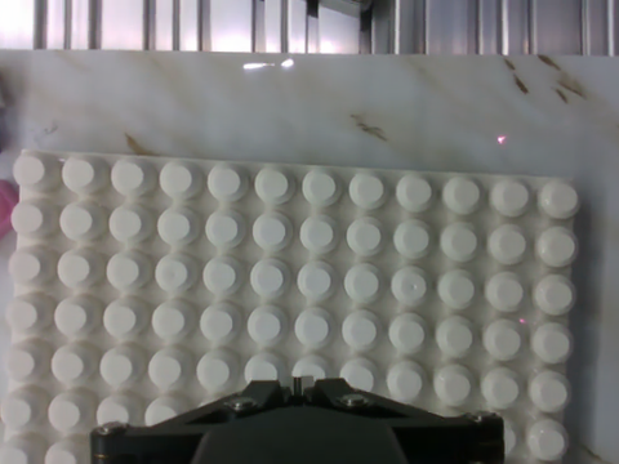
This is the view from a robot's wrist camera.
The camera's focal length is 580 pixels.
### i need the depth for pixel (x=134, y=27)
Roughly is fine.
I'd say 430mm.

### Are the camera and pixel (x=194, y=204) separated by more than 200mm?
yes

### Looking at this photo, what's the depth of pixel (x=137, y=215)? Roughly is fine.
Looks like 383mm.

